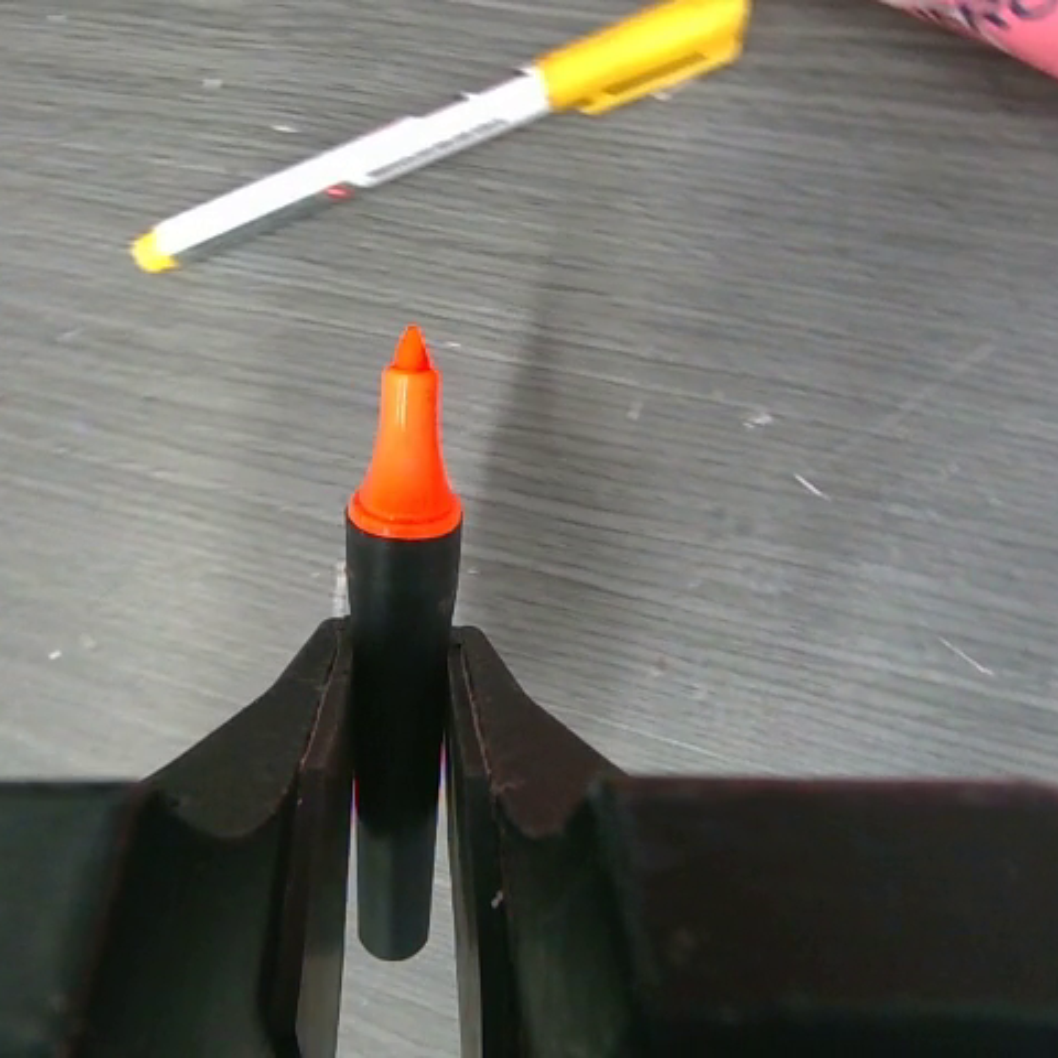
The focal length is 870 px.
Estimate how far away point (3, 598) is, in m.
0.239
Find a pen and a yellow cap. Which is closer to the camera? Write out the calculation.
Pen: pixel (404, 512), depth ~ 11.5 cm
Yellow cap: pixel (673, 42), depth ~ 16.8 cm
Compare the depths: 11.5 < 16.8
Closer: pen
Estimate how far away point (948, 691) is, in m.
0.182
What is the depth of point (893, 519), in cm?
18.0
